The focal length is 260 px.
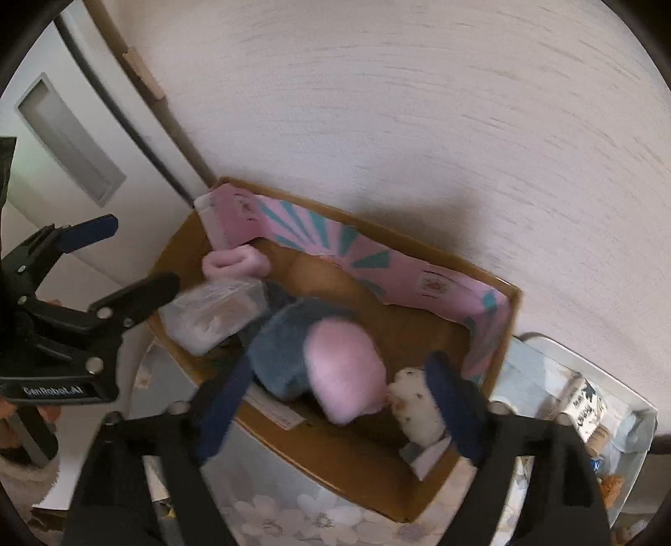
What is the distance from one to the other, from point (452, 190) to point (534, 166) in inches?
2.09

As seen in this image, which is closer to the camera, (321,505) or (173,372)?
(321,505)

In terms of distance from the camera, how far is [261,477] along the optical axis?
0.208 m

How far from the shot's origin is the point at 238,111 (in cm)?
15.8

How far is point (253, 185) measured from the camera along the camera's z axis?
0.239 meters

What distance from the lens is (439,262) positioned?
17.3 cm

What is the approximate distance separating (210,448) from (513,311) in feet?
0.578

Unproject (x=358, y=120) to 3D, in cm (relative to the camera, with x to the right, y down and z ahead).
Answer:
(1.4, -9.2, 12.4)

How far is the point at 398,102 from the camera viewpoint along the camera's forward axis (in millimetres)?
100

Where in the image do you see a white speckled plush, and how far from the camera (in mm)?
(415, 407), 152 mm

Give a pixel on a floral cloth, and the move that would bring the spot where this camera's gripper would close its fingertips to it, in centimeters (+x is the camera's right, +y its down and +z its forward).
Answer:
[293,504], offset (-4.3, 18.6, 6.0)

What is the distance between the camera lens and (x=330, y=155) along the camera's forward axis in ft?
0.529

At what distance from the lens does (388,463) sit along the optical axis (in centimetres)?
16.3

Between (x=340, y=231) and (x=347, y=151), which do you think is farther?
(x=340, y=231)

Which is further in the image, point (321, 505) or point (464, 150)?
point (321, 505)

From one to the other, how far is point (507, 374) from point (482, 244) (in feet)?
0.474

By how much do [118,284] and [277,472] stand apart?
1.047ft

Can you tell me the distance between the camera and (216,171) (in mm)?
265

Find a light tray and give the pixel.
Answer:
[629,420]

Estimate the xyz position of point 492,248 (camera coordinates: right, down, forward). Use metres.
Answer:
(0.103, -0.024, 0.145)
